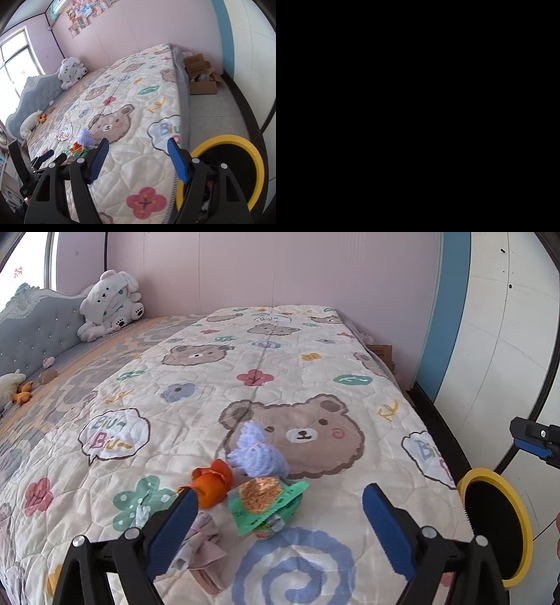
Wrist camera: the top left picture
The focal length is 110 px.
Compute the depth of the spot at (71, 54) in camera coordinates. Tell me briefly. Answer: About 1.743 meters from the camera.
Compute the depth of the cardboard box at (201, 84) in camera coordinates. Tell me briefly. Answer: About 1.097 meters from the camera.
Compute the depth of the spot at (154, 93) in camera coordinates. Tell me briefly. Answer: About 0.454 meters from the camera.
Compute the depth of the spot at (126, 91) in camera coordinates. Tell me briefly. Answer: About 0.590 meters from the camera.
Compute the depth of the spot at (192, 70) in camera coordinates. Tell me briefly. Answer: About 1.117 meters from the camera.
Compute the depth of the spot at (60, 44) in camera coordinates. Tell me briefly. Answer: About 1.598 meters from the camera.
How far is the spot at (120, 178) from me, looking through this camera? Tell me briefly. Answer: 0.225 meters from the camera.
